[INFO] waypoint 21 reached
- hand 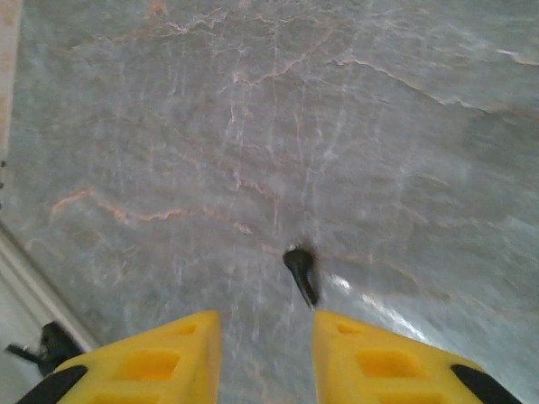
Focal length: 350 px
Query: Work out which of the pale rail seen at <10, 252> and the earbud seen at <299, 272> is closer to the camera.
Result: The earbud.
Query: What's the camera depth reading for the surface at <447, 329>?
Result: Approximately 157mm.
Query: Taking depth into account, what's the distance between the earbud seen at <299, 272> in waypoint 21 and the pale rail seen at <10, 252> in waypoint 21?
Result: Approximately 377mm.
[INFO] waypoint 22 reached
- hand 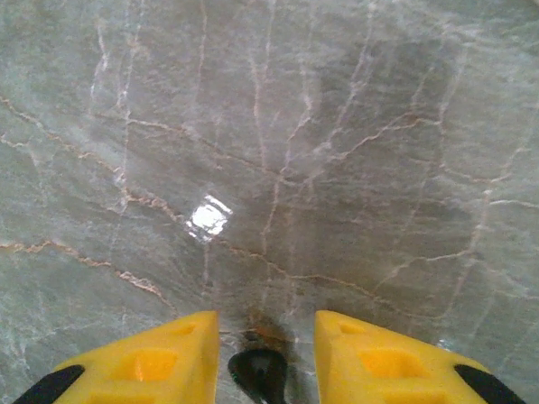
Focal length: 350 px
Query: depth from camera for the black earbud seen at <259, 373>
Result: Approximately 88mm.
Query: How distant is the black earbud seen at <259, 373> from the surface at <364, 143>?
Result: Approximately 61mm.
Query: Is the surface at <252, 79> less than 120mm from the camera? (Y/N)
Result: Y.
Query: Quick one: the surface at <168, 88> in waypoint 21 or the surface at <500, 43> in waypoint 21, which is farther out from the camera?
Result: The surface at <168, 88> in waypoint 21.
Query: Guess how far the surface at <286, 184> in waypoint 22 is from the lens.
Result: Approximately 86mm.
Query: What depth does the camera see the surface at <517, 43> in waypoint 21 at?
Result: Approximately 128mm.
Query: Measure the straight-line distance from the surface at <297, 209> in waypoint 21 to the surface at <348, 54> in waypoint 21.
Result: Approximately 79mm.
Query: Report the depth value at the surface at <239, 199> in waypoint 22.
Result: Approximately 91mm.
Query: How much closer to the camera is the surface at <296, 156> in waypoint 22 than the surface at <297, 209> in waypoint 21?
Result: 104mm.
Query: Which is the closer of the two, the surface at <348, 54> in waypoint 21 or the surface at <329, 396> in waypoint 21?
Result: The surface at <329, 396> in waypoint 21.
